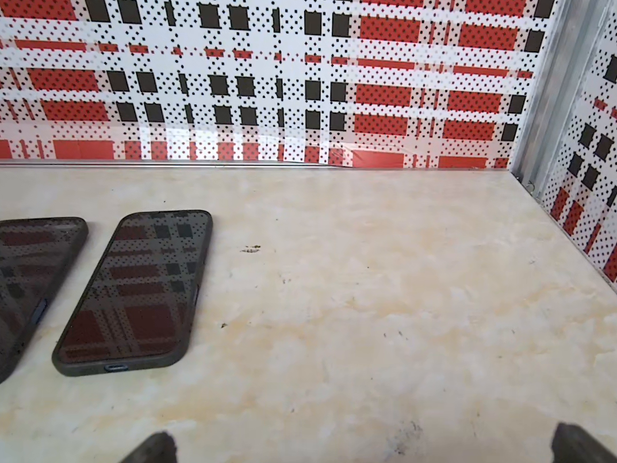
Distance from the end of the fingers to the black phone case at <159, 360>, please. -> 0.185 meters
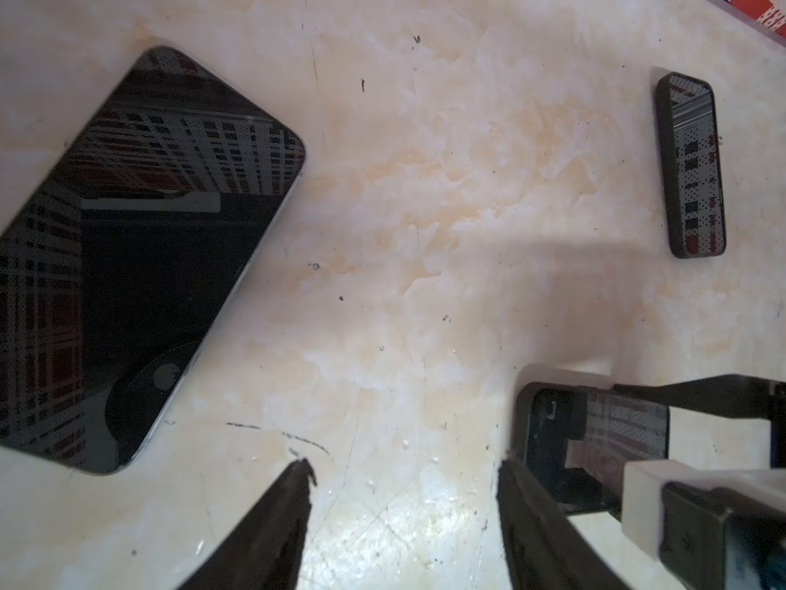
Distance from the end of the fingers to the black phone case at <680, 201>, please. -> 0.324 meters
